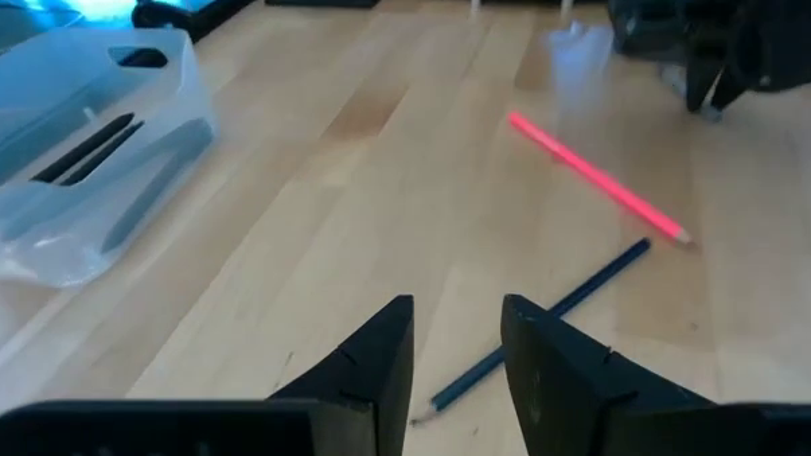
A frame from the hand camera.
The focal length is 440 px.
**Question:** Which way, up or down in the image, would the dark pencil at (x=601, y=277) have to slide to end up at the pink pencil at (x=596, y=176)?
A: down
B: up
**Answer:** B

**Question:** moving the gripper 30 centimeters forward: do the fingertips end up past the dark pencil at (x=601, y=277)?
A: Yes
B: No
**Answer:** A

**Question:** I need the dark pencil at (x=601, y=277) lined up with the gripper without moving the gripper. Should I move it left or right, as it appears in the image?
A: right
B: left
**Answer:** B

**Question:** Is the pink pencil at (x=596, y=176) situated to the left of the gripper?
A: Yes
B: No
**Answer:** B

